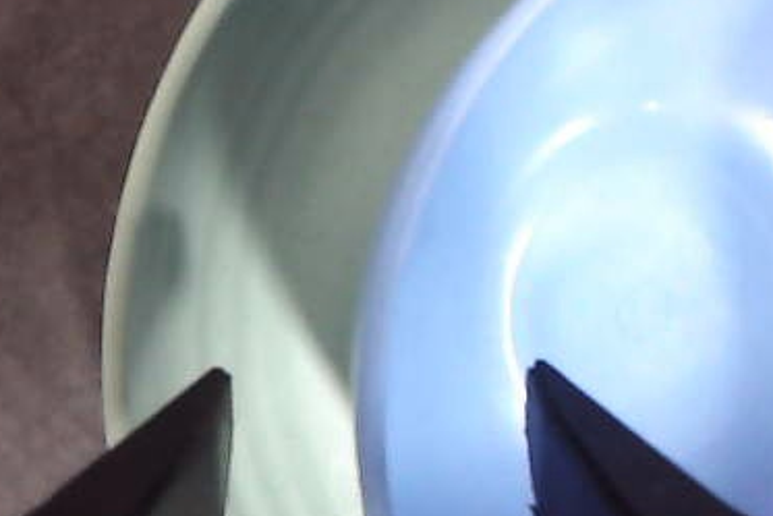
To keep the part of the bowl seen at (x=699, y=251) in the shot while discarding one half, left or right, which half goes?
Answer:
left
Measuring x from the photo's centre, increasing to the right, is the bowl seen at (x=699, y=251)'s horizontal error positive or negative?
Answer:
positive
